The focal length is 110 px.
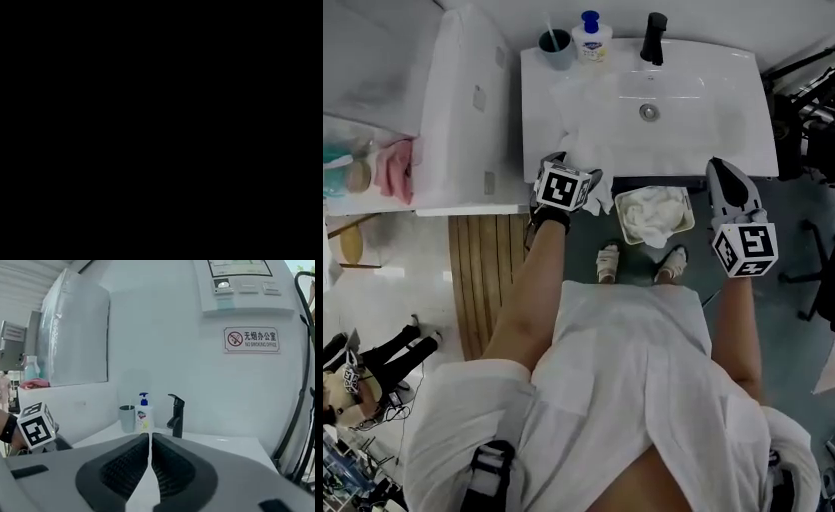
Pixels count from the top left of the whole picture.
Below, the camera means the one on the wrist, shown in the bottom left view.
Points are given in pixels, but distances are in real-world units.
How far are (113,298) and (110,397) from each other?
2.337 ft

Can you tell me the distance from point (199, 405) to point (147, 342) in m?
0.415

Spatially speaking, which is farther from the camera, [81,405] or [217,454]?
[81,405]

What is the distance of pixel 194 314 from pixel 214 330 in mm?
120

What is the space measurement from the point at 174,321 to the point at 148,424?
503 mm

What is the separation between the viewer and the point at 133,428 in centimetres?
53.0

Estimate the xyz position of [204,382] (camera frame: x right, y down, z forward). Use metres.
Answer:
(0.213, -0.011, 0.496)

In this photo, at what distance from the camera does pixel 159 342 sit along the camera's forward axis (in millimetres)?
562

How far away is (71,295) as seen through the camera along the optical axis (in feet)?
1.358

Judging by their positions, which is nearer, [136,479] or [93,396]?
[136,479]

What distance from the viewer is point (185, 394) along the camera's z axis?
53.9cm

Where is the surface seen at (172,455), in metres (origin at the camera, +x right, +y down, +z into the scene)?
(0.011, 0.053, 0.081)

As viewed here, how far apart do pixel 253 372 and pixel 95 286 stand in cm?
102.4

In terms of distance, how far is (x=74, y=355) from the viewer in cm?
50.6

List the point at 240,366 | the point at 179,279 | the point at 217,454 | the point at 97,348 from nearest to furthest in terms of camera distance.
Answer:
the point at 217,454 < the point at 240,366 < the point at 179,279 < the point at 97,348

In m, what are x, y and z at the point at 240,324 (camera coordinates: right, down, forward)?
(0.366, -0.258, 0.397)

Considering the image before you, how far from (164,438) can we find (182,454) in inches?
1.11

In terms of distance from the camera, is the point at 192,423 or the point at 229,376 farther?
the point at 192,423

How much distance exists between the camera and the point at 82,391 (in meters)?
0.497

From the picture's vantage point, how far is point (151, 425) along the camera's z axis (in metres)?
0.496

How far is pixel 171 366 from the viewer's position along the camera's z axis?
1.810 ft

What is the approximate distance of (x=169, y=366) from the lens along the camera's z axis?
1.828 ft

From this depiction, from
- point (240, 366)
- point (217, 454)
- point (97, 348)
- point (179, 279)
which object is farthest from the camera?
point (97, 348)
